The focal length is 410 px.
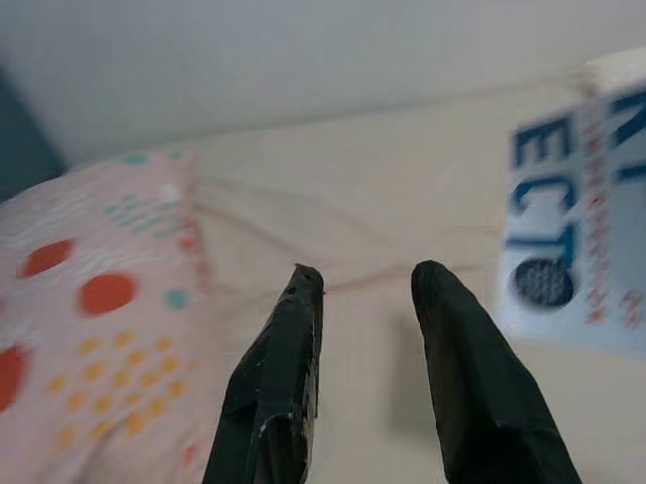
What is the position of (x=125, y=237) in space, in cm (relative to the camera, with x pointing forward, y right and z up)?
(47.8, -23.4, 1.0)

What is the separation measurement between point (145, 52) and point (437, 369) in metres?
0.954

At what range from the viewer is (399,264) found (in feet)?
1.875

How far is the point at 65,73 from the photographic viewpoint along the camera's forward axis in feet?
2.787

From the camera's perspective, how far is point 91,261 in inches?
17.17

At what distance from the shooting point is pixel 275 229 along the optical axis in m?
0.668

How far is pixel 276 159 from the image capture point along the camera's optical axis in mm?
828

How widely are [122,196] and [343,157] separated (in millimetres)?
415

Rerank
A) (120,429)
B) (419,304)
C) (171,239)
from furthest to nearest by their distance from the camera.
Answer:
1. (171,239)
2. (120,429)
3. (419,304)

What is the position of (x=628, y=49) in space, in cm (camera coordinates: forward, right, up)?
(85.8, 62.8, 41.2)

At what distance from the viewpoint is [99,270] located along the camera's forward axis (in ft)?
1.400

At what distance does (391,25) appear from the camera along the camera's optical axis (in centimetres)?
84.7

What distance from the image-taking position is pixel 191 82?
0.879m

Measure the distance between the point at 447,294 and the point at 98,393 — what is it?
334mm

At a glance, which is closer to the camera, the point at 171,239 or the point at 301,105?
the point at 171,239

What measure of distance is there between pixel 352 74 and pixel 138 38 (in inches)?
17.52

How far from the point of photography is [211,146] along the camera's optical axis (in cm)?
90.0

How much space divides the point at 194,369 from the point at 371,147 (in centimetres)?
58.5

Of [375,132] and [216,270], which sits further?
[375,132]

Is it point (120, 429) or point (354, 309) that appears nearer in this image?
point (120, 429)

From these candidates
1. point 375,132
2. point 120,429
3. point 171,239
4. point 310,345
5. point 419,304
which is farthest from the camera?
point 375,132

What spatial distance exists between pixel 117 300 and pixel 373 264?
324mm

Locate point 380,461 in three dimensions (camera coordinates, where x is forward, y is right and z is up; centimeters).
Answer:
(39.3, 5.0, -20.5)
